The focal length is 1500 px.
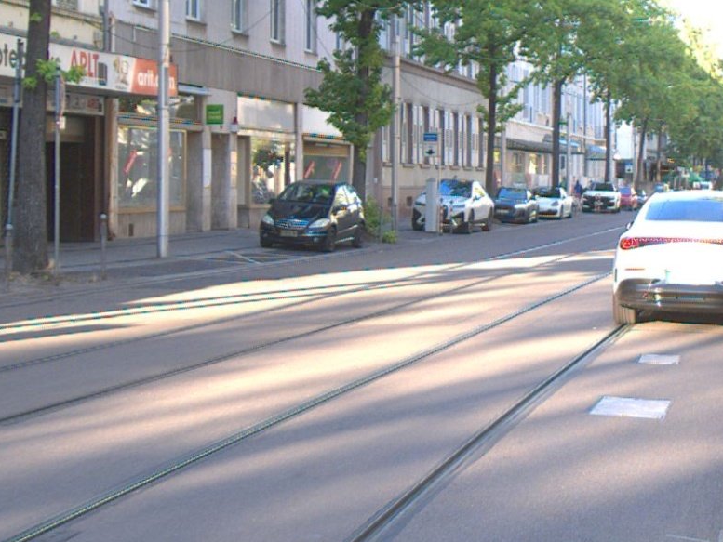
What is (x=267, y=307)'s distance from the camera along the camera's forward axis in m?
19.2

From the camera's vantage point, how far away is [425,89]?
65.0 meters

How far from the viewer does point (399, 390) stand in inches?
440

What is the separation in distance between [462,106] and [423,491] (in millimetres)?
65249

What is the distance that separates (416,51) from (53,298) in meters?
37.9

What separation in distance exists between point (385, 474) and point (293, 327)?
8544 mm

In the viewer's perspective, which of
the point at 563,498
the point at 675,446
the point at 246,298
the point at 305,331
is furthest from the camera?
the point at 246,298

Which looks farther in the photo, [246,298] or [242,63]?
[242,63]

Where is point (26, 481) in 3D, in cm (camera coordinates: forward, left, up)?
(775, 169, -101)

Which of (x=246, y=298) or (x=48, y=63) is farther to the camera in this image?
(x=48, y=63)

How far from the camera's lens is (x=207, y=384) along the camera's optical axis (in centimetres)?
1152

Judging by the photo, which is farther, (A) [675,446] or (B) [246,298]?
(B) [246,298]

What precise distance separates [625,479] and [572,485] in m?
0.36

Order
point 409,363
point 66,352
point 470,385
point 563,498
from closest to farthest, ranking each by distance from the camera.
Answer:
point 563,498 < point 470,385 < point 409,363 < point 66,352

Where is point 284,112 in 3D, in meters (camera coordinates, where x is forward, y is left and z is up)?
(47.56, 2.43, 4.78)

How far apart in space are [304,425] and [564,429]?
5.37ft

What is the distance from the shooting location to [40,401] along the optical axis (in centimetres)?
1081

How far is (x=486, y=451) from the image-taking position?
28.3 ft

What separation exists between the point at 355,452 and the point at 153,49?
99.3ft

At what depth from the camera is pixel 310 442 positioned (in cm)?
880

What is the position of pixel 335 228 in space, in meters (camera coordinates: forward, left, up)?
(36.10, 0.62, 0.99)

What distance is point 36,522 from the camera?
688 centimetres

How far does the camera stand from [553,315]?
1766 centimetres
